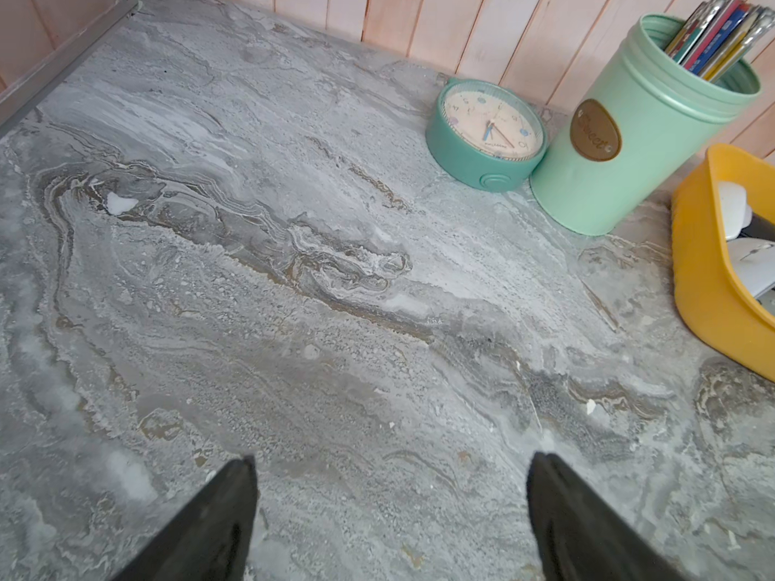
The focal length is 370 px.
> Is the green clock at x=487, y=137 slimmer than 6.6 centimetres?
no
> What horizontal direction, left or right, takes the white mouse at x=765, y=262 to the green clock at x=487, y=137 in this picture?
left
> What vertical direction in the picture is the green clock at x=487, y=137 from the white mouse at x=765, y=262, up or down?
up
